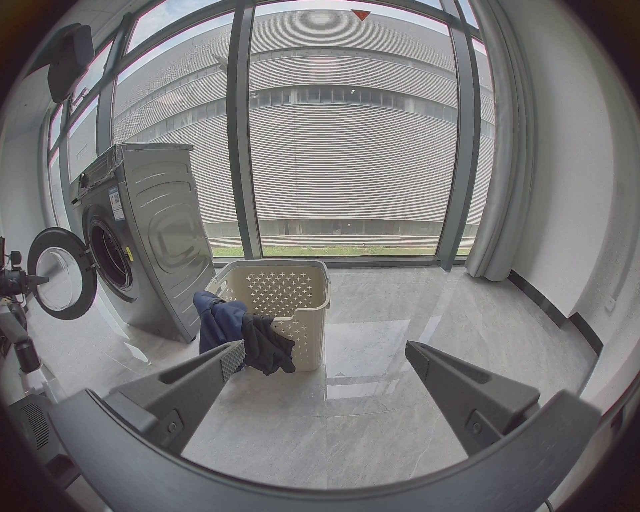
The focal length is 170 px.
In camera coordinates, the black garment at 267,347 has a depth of 41 cm.
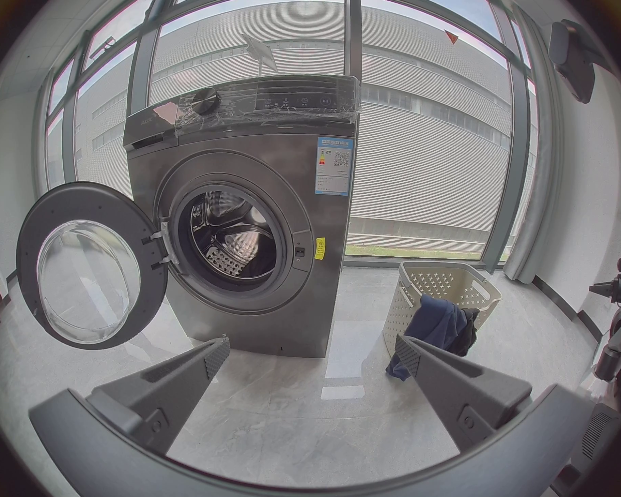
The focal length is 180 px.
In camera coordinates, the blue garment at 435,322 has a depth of 39 cm.
